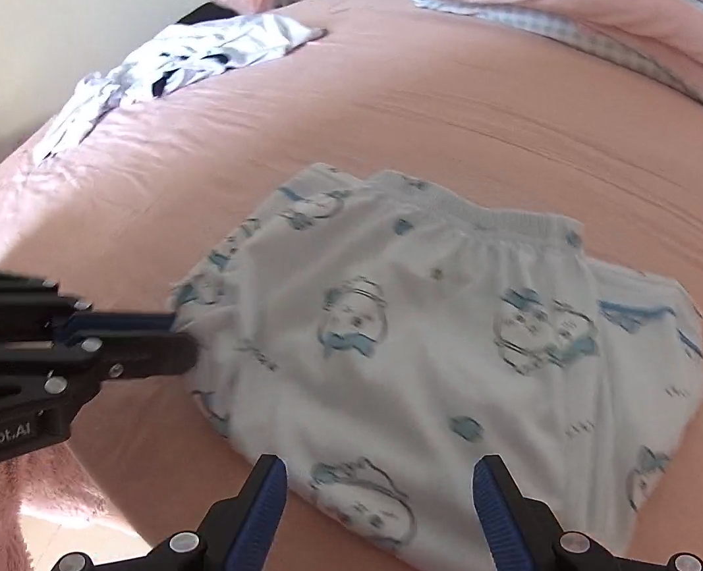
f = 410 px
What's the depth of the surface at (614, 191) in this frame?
It's about 10.1 in away.

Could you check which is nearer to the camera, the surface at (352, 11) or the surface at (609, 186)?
The surface at (609, 186), it seems.

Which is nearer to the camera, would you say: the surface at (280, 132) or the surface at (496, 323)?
The nearer one is the surface at (496, 323).

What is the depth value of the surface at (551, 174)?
10.7 in or so.

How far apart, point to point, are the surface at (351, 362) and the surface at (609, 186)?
Estimated: 9.8 in.

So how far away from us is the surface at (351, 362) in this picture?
The surface at (351, 362) sits about 6.0 in away.

